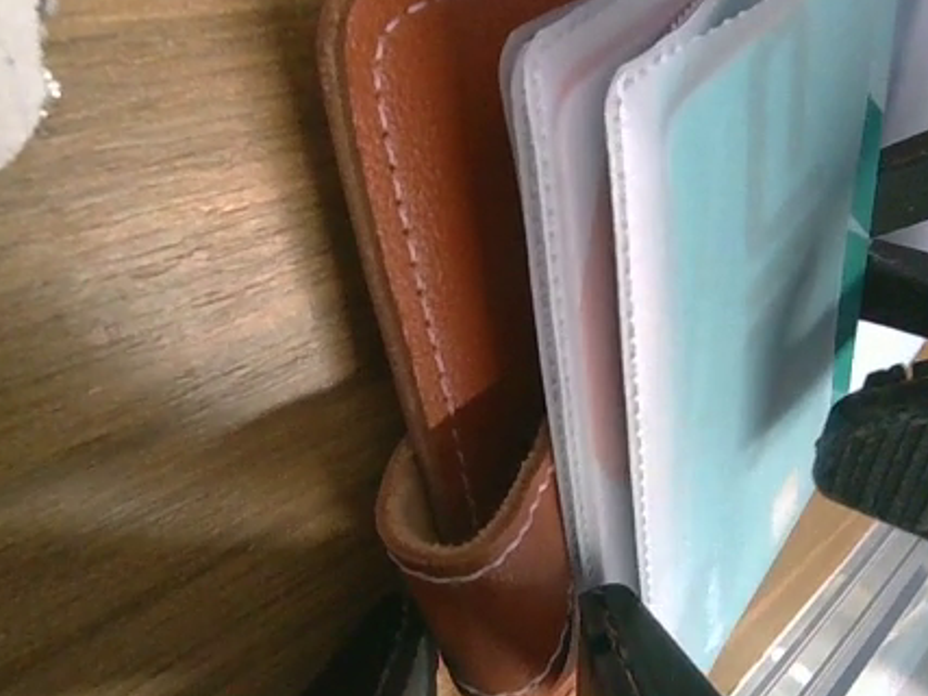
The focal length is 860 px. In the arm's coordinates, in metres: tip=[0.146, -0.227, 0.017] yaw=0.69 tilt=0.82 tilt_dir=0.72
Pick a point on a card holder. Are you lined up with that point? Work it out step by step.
Card holder: at (420, 25)
Where the gripper would land if lowered straight down: (507, 639)
Offset right in the picture ≈ -0.008 m
Offset up in the picture ≈ 0.065 m
Picture right, in the arm's axes = (cos(yaw), sin(yaw)) = (cos(0.69), sin(0.69)) = (0.771, 0.637)
Picture up, in the arm's axes = (-sin(yaw), cos(yaw)) = (-0.637, 0.771)
Move = offset right * picture right + offset up * picture up = -0.008 * (0.771, 0.637) + 0.065 * (-0.637, 0.771) = (-0.048, 0.045) m
Target = tip + move = (0.146, -0.227) + (-0.048, 0.045) = (0.098, -0.182) m
Distance to move = sqrt((-0.048)^2 + 0.045^2) = 0.066 m
Lined up (within 0.02 m)? 0.066 >= 0.02, so no
